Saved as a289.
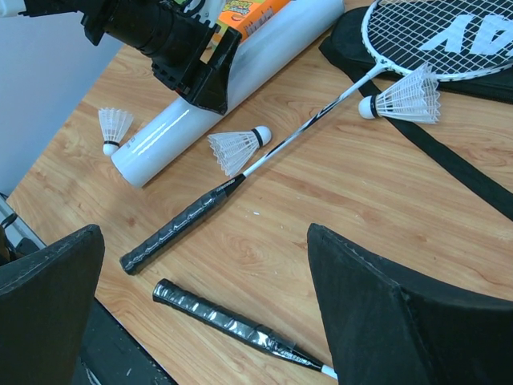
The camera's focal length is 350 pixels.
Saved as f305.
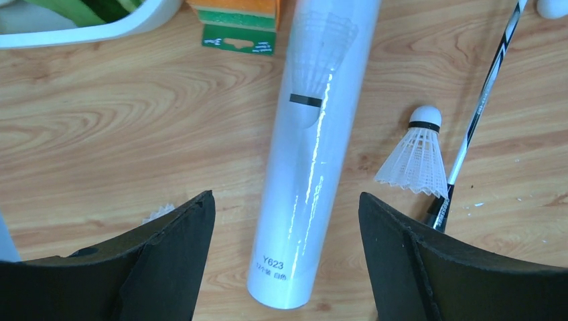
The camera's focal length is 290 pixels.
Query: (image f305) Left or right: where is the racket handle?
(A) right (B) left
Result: A
